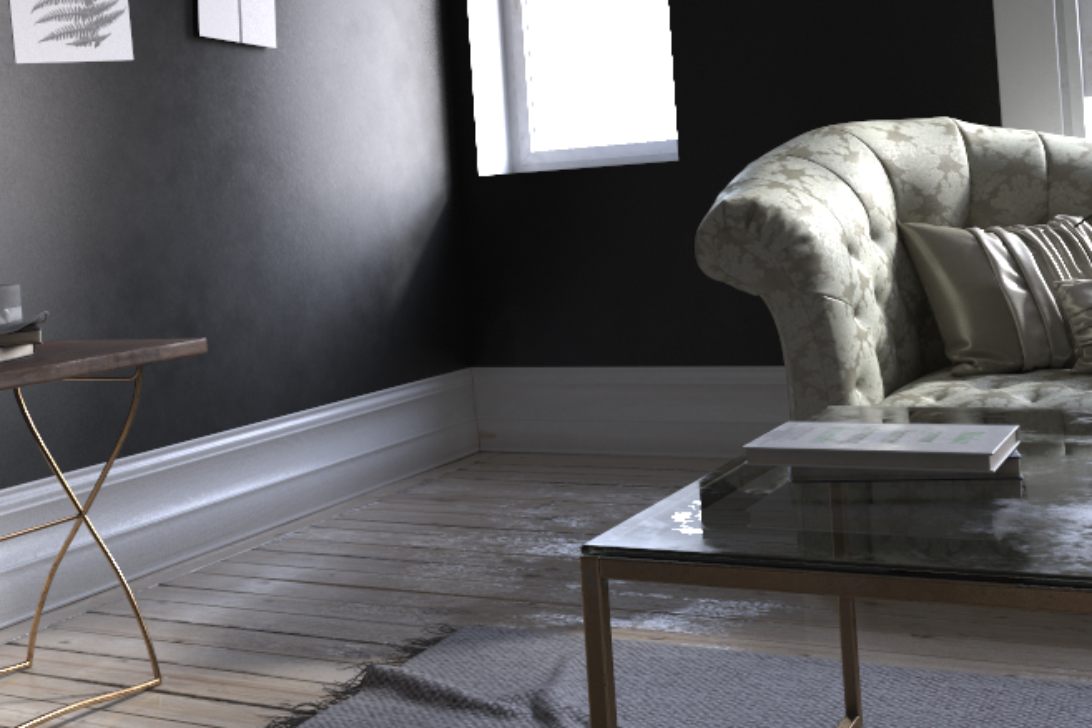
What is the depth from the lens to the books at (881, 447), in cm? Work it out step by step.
Opposite edges: (744, 447), (1014, 450)
Real span across the view ≈ 35.4 cm
Span in pixels = sqrt((1014 - 744)^2 + (450 - 447)^2) = 270 px
Focal length ≈ 1470 px
Depth = focal length * real span / span in pixels = 1470 * 35.4 / 270 = 192.7 cm
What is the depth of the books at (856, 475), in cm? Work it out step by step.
Opposite edges: (790, 480), (1020, 462)
Real span across the view ≈ 31.0 cm
Span in pixels = sqrt((1020 - 790)^2 + (480 - 462)^2) = 231 px
Depth = focal length * real span / span in pixels = 1470 * 31.0 / 231 = 197.3 cm
